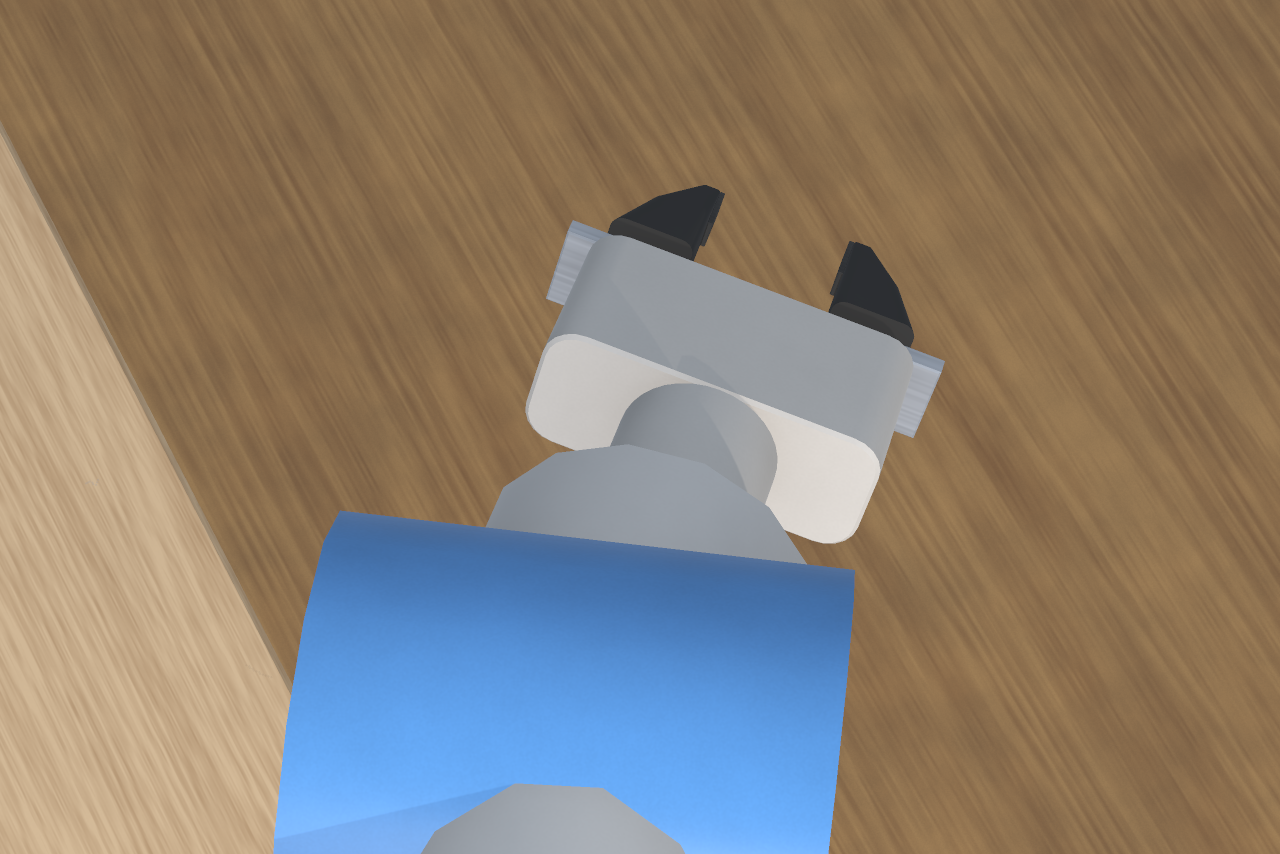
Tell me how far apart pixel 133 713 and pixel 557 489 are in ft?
0.869

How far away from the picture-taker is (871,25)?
2.050 meters

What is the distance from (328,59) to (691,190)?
110.4 cm

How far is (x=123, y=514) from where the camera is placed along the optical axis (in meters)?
1.070

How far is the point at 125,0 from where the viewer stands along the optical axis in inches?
80.79

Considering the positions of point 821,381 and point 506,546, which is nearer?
point 506,546

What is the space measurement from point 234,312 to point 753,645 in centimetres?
124.1

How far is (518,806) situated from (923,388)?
0.227m

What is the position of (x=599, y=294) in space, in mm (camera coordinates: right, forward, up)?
(-10, 902, 34)

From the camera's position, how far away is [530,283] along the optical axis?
6.501 ft

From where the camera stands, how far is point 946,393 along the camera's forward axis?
77.03 inches

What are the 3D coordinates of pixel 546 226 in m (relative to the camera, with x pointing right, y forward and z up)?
(-0.052, 1.996, 0.112)

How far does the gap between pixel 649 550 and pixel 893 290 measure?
172mm

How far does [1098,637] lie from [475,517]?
0.340m

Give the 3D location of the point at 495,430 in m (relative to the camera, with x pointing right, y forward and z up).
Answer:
(-0.079, 1.945, -0.002)

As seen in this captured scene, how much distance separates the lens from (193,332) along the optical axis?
1968mm

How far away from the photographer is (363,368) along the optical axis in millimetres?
1960

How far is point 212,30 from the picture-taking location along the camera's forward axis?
6.708ft

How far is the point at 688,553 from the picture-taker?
31.34 inches

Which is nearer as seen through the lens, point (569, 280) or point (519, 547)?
point (519, 547)
